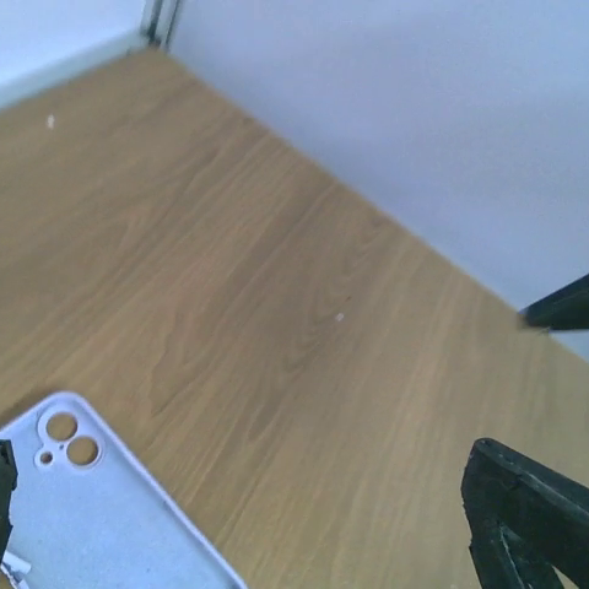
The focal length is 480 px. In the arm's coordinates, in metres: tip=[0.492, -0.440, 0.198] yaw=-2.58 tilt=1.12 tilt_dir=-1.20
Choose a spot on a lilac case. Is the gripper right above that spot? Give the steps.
Lilac case: pixel (106, 523)
Spot straight below the gripper: (106, 578)
Gap right in the picture ≈ -0.003 m
Gap up in the picture ≈ 0.025 m
Picture right, in the arm's axes = (cos(yaw), sin(yaw)) = (cos(-2.58), sin(-2.58)) = (-0.846, -0.533)
Picture up, in the arm's axes = (-sin(yaw), cos(yaw)) = (0.533, -0.846)
Move = gap right × picture right + gap up × picture up = -0.003 × (-0.846, -0.533) + 0.025 × (0.533, -0.846) = (0.016, -0.020) m
Goal = tip + move = (0.492, -0.440) + (0.016, -0.020) = (0.508, -0.460) m
Distance to move = √(0.016² + (-0.020)²) = 0.026 m
Lined up (within 0.02 m)? 0.026 ≥ 0.02, so no
